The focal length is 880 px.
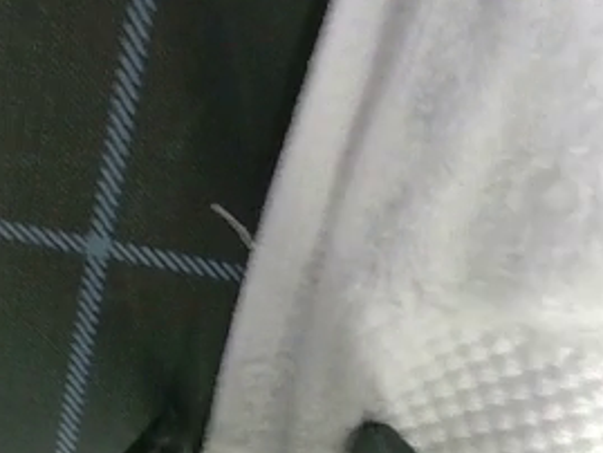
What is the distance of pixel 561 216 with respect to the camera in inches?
5.05

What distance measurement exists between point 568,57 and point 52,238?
0.251 feet

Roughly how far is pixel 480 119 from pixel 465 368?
40mm

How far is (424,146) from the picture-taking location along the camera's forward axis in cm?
12.6

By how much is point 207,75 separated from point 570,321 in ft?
0.217

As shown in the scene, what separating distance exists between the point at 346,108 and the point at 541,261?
3.7cm

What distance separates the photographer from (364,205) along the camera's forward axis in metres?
0.130

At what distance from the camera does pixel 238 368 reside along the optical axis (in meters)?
0.140

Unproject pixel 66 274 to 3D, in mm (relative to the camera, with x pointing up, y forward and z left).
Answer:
(-7, 132, 35)

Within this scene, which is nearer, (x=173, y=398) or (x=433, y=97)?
(x=433, y=97)

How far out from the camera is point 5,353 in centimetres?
13.8

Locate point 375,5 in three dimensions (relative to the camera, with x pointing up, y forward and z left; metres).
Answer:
(0.028, 0.118, -0.010)

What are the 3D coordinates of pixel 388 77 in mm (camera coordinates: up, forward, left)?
(20, 122, -12)

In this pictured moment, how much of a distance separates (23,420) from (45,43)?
0.208ft

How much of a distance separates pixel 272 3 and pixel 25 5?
3.1 centimetres

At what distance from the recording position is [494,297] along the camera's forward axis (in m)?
0.134

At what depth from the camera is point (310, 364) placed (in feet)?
0.456

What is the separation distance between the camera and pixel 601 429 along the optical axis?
0.468 feet

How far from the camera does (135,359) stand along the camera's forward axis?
0.140 m
